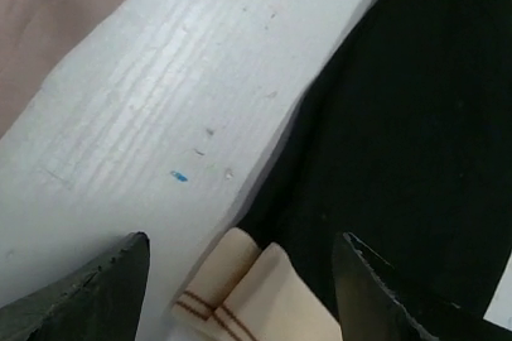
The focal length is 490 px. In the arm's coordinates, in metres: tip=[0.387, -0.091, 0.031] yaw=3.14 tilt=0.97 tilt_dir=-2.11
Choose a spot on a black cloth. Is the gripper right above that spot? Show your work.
Black cloth: pixel (426, 139)
Going straight down, the gripper lands at: (205, 229)
Error right in the picture: about 0.123 m
Error up in the picture: about 0.029 m
Picture right, in the arm's axes = (cos(yaw), sin(yaw)) = (cos(3.14), sin(3.14)) = (-1.000, 0.002)
Picture up, in the arm's axes = (-sin(yaw), cos(yaw)) = (-0.002, -1.000)
Move = error right * picture right + error up * picture up = 0.123 * (-1.000, 0.002) + 0.029 * (-0.002, -1.000) = (-0.123, -0.029) m
Target = tip + move = (0.387, -0.091) + (-0.123, -0.029) = (0.264, -0.120) m
Length of the move = sqrt((-0.123)^2 + (-0.029)^2) = 0.126 m
Lined up (within 0.02 m)? 0.126 >= 0.02, so no
